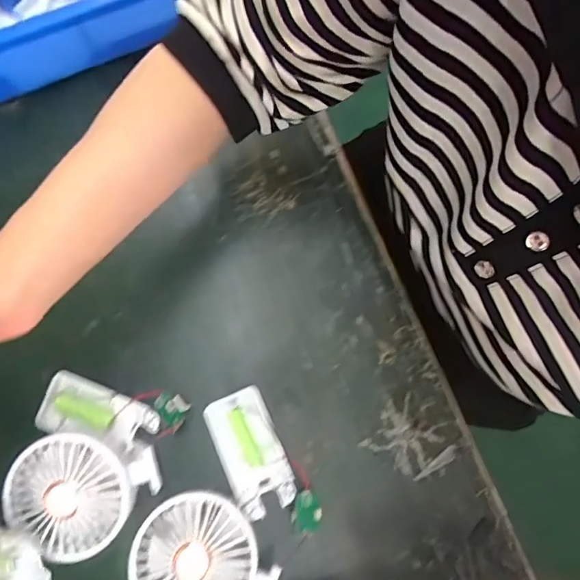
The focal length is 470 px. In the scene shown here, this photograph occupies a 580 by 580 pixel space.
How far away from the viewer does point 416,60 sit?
0.797ft

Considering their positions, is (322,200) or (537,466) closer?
(322,200)

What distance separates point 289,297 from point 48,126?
298mm

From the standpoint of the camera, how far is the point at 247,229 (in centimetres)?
43.1

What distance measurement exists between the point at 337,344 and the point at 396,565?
17.9 cm

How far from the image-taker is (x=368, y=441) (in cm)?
38.7

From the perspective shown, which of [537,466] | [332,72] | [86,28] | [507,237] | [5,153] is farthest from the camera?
[537,466]

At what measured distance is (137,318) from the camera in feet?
1.34

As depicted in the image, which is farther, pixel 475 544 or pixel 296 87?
pixel 475 544

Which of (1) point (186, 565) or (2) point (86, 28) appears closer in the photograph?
(1) point (186, 565)

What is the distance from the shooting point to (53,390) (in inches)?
14.91

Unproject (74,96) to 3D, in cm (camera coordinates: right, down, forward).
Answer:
(-21.6, -19.4, 46.8)

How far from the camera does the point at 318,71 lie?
0.30 meters

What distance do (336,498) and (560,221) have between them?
26.4 centimetres

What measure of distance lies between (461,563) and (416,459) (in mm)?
83

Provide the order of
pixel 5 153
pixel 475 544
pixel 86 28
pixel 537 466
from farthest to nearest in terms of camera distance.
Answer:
pixel 537 466
pixel 5 153
pixel 86 28
pixel 475 544

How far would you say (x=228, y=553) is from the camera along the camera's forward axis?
0.33m

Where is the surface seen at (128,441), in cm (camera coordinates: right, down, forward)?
(-13.0, 12.2, 37.6)

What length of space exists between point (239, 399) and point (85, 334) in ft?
0.47

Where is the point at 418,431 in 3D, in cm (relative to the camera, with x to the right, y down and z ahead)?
(10.8, 11.8, 39.0)

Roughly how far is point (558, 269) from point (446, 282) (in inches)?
2.89

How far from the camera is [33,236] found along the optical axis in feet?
0.83

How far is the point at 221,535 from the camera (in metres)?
0.33
